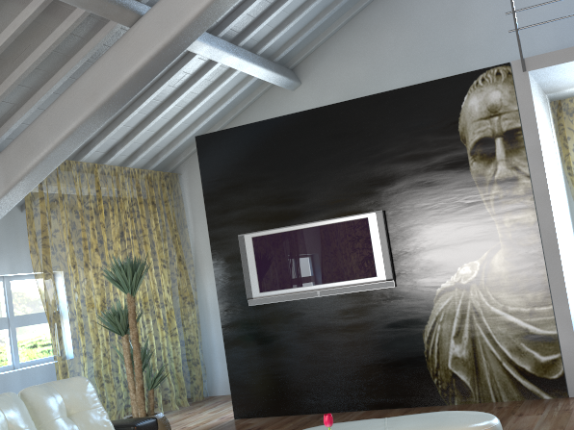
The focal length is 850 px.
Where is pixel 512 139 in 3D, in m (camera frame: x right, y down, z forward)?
(1.75, -0.59, 6.79)

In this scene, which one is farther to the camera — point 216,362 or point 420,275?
point 216,362

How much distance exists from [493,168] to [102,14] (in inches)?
127

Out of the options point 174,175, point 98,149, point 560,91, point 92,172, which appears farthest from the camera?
point 174,175

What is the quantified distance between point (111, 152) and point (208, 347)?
256 centimetres

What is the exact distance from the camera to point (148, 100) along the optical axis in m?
7.96

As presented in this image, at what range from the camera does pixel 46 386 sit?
4415 millimetres

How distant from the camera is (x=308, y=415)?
7362 millimetres

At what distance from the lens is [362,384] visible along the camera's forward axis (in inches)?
284

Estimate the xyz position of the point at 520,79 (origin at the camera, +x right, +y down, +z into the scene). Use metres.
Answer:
(1.80, -1.05, 6.76)

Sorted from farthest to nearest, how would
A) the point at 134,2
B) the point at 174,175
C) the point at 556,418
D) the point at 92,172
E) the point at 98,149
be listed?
the point at 174,175, the point at 92,172, the point at 98,149, the point at 134,2, the point at 556,418

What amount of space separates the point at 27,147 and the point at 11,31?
3.54 feet

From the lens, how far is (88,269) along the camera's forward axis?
1841 cm

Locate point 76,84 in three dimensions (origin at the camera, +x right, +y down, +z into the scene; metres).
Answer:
(-1.61, -1.00, 6.45)

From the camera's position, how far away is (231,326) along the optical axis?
768 centimetres

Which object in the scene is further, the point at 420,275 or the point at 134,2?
the point at 420,275

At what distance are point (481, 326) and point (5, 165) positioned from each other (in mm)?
3988

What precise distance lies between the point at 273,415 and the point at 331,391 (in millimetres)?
593

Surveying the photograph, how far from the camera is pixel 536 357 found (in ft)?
22.0

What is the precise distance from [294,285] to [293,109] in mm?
2585

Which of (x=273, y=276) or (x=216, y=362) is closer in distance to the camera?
(x=273, y=276)

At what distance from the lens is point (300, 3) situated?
8.19 metres

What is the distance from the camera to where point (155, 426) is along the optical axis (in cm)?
472
